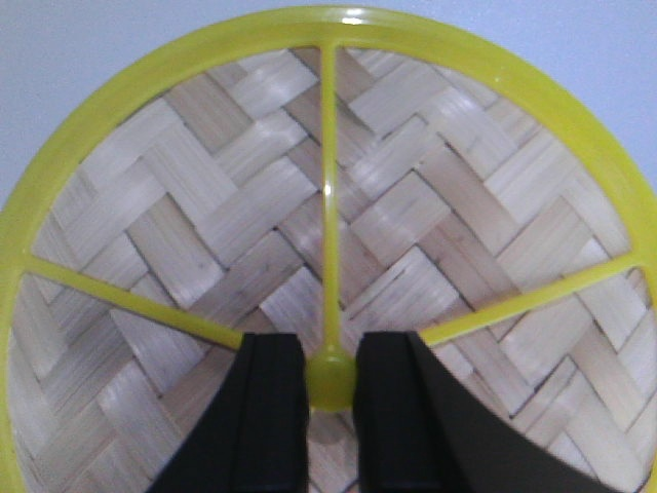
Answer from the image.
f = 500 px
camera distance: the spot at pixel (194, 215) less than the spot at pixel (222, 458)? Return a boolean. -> False
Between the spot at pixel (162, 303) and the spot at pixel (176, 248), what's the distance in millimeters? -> 16 mm.
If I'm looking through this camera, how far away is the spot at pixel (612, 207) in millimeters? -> 154 mm.
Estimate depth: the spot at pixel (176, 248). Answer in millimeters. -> 141 mm.
